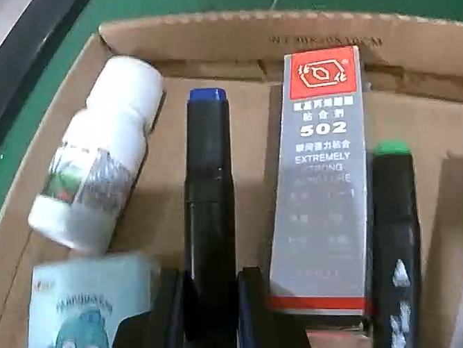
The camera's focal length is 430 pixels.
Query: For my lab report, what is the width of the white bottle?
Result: about 3.3 centimetres
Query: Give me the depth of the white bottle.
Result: about 15.9 centimetres
